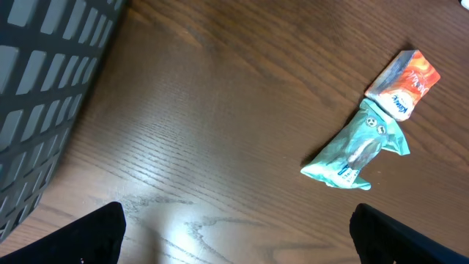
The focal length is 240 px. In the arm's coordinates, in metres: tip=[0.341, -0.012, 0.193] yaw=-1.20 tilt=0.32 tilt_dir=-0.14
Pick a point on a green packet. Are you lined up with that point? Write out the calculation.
Green packet: pixel (371, 133)
Spot straight below the gripper: (209, 130)
Error right in the picture ≈ 0.191 m
Error up in the picture ≈ 0.001 m
Picture right, in the arm's axes = (cos(yaw), sin(yaw)) = (cos(-1.20), sin(-1.20)) = (0.362, -0.932)
Picture up, in the arm's axes = (-sin(yaw), cos(yaw)) = (0.932, 0.362)
Move = error right * picture right + error up * picture up = 0.191 * (0.362, -0.932) + 0.001 * (0.932, 0.362) = (0.070, -0.178) m
New position = tip + move = (0.341, -0.012) + (0.070, -0.178) = (0.411, -0.190) m
Length of the move = sqrt(0.070^2 + (-0.178)^2) = 0.191 m
Lined up (within 0.02 m)? 0.191 >= 0.02, so no
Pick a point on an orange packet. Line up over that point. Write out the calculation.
Orange packet: pixel (409, 76)
Spot straight below the gripper: (209, 130)
Error right in the picture ≈ 0.233 m
Error up in the picture ≈ 0.067 m
Picture right, in the arm's axes = (cos(yaw), sin(yaw)) = (cos(-1.20), sin(-1.20)) = (0.362, -0.932)
Picture up, in the arm's axes = (-sin(yaw), cos(yaw)) = (0.932, 0.362)
Move = error right * picture right + error up * picture up = 0.233 * (0.362, -0.932) + 0.067 * (0.932, 0.362) = (0.147, -0.193) m
New position = tip + move = (0.341, -0.012) + (0.147, -0.193) = (0.488, -0.205) m
Length of the move = sqrt(0.147^2 + (-0.193)^2) = 0.243 m
Lined up to begin with (within 0.02 m)? 0.243 >= 0.02, so no
